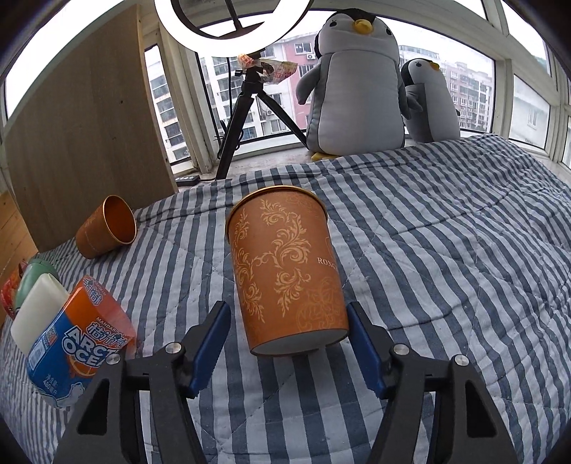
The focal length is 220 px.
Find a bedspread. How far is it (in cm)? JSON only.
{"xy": [450, 239], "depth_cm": 16.7}
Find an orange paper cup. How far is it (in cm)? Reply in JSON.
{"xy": [288, 282], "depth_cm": 9.8}
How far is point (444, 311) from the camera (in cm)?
12.3
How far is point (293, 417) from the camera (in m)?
0.097
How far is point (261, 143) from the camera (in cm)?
41.9
